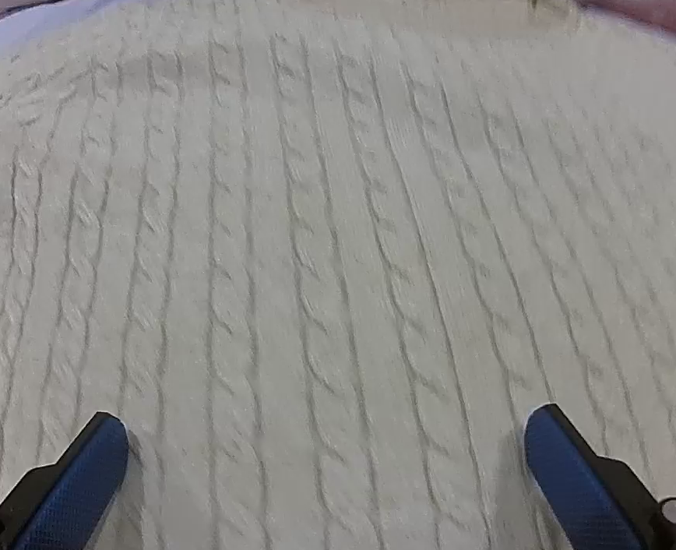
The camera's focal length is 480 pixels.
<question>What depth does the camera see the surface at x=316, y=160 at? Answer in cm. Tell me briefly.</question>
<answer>Seen from the camera, the surface at x=316, y=160 lies at a depth of 17.1 cm.</answer>
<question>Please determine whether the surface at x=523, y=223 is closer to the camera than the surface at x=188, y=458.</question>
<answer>Nope</answer>
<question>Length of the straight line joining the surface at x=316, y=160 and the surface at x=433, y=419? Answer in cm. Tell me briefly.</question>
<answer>The distance of the surface at x=316, y=160 from the surface at x=433, y=419 is about 10.1 cm.</answer>
